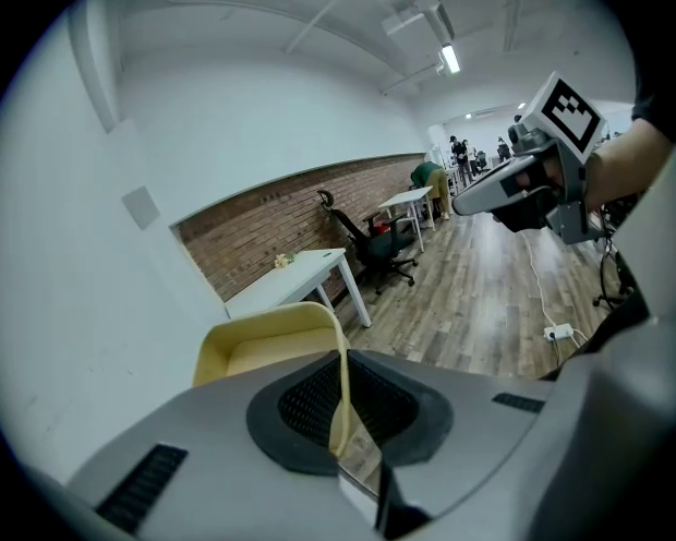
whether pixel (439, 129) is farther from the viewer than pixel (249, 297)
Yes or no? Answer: yes
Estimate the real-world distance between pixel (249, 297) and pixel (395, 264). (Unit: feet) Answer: ~5.0 ft
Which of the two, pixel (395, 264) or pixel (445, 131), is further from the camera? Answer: pixel (445, 131)
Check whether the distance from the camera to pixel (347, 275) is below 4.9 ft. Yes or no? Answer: yes
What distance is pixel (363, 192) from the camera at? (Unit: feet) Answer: ~6.9 ft
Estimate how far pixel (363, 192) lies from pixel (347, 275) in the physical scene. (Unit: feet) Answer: ~4.8 ft
